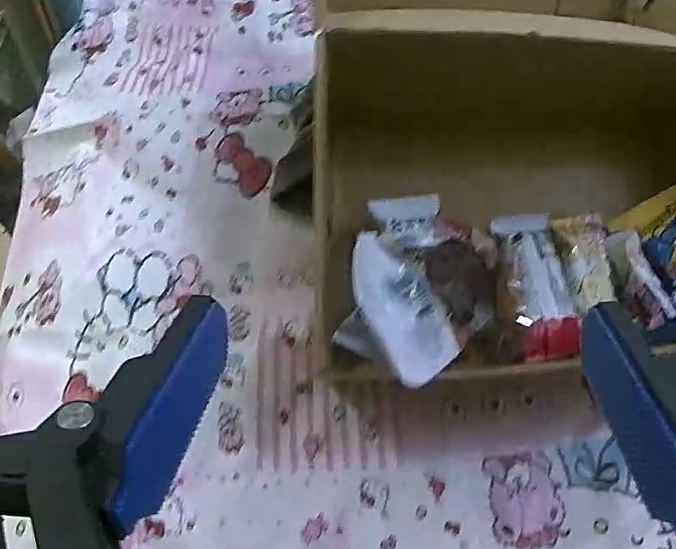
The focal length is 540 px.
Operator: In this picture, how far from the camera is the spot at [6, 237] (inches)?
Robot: The spot at [6, 237] sits about 36.9 inches away.
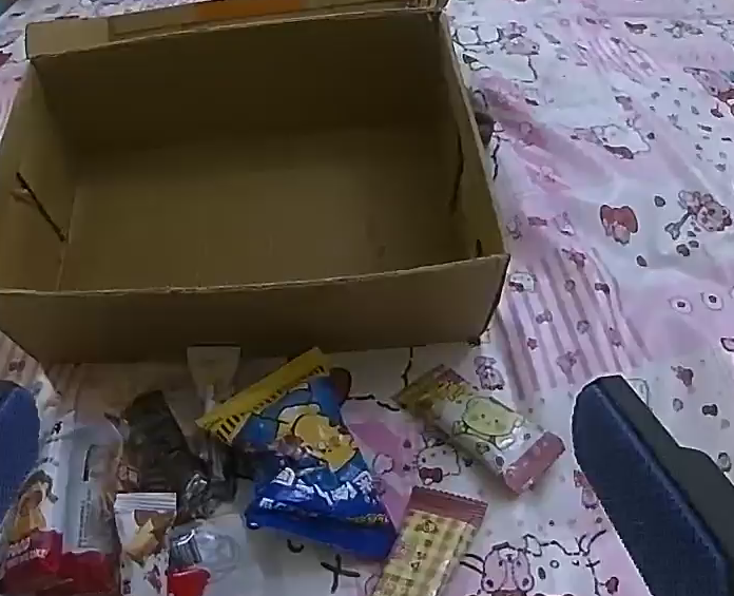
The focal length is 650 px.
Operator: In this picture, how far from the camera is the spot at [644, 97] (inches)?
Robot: The spot at [644, 97] sits about 20.9 inches away.
